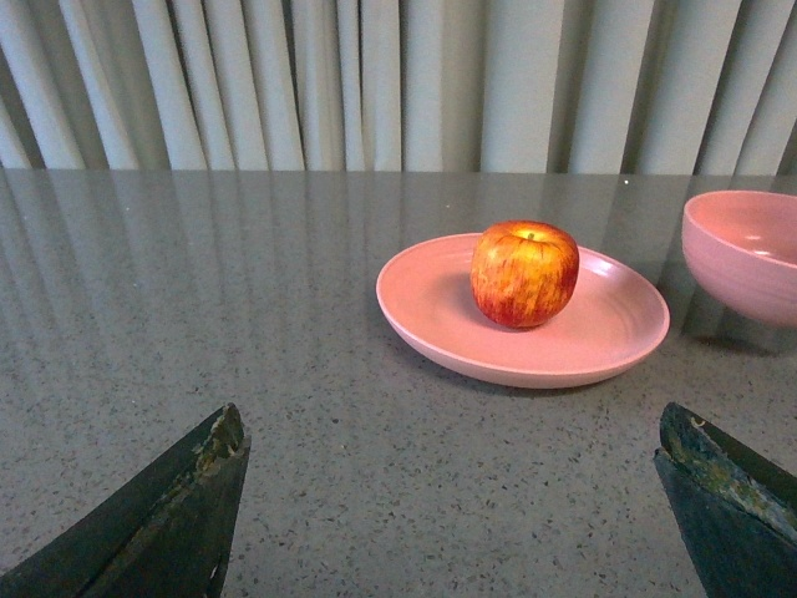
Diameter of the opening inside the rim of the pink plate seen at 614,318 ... 18.0 cm
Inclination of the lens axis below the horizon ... 28 deg
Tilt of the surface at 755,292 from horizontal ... 77 deg
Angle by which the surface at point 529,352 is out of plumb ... 88 deg
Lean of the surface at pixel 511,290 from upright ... 6 deg
